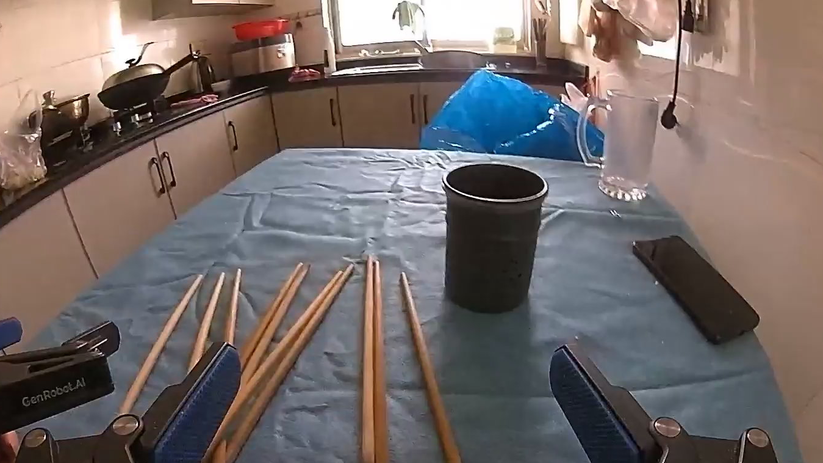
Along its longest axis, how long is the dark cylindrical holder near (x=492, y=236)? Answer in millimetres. 124
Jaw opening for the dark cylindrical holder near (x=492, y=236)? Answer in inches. 2.7
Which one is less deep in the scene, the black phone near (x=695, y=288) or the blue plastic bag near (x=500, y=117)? black phone
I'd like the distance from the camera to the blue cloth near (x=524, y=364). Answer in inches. 9.5
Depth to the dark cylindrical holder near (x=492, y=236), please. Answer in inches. 10.2
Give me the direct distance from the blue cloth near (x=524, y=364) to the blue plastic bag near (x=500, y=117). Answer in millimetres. 745
